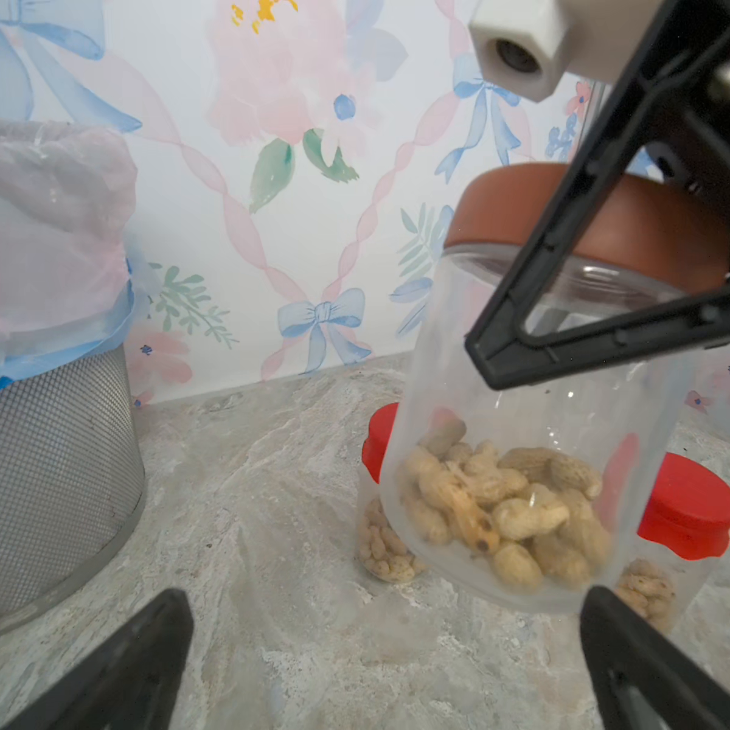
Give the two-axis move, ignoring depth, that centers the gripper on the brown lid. Right: 6.4 cm / up: 7.2 cm.
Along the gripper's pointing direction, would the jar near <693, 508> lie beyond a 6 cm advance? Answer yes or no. Yes.
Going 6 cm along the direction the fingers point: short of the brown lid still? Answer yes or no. No.
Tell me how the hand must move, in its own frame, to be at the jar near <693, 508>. Right: 19.2 cm / down: 9.9 cm / forward: 12.9 cm.
